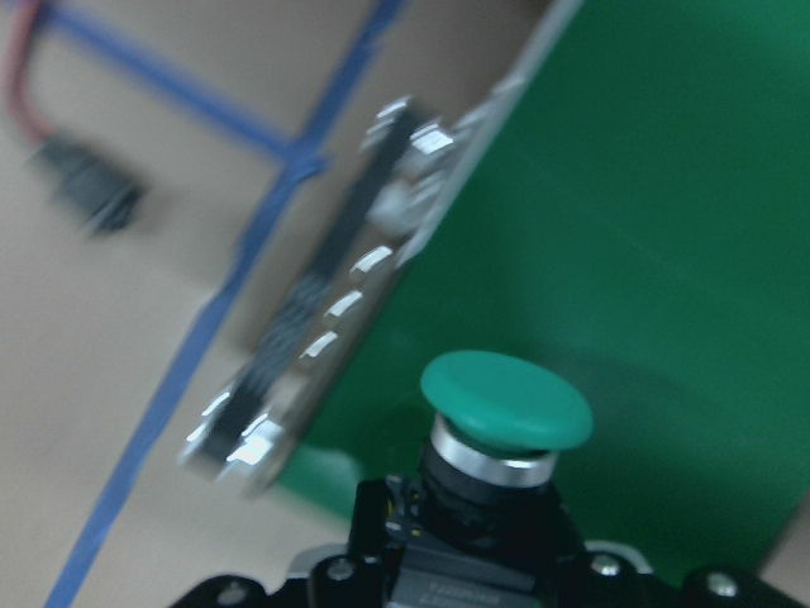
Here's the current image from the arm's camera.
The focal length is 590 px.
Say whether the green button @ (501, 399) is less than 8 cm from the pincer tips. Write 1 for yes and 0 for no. 1
